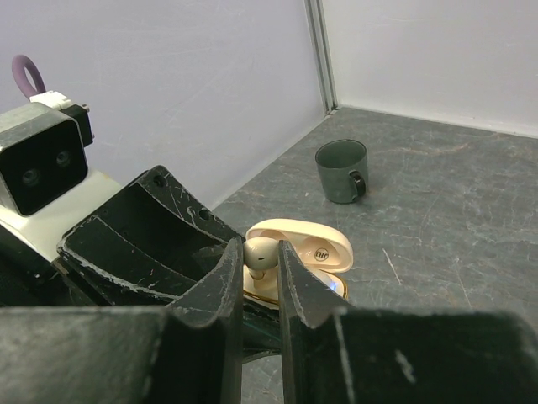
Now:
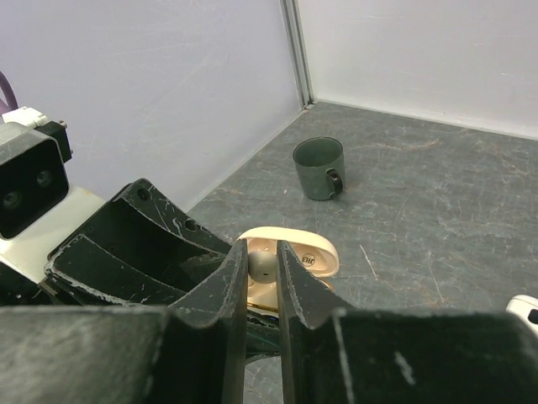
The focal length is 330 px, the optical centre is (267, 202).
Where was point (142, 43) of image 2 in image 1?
[170, 46]
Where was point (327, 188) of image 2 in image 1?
[349, 191]
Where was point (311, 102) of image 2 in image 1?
[335, 107]
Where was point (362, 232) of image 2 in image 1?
[386, 236]
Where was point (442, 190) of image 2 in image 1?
[471, 195]
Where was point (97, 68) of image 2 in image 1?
[127, 70]
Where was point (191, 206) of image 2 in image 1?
[212, 208]
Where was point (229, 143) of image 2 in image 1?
[251, 147]
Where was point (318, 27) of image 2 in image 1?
[343, 32]
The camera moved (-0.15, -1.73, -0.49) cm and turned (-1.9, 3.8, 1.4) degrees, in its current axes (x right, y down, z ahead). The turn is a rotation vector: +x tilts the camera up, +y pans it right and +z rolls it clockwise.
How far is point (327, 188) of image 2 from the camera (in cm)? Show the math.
Same point in image 1: (349, 191)
Lens distortion: small
With the camera's turn undone = (349, 191) rotated by (1.9, -3.8, -1.4) degrees = (326, 179)
Parallax in y = 179 - 188 = -9 px, too small to triangulate
Estimated depth ~ 58.9 cm
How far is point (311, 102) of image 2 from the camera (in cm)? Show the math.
Same point in image 1: (335, 107)
Lens distortion: small
With the camera's turn undone = (335, 107) rotated by (1.9, -3.8, -1.4) degrees = (311, 95)
Parallax in y = 95 - 102 = -7 px, too small to triangulate
Estimated depth ~ 95.4 cm
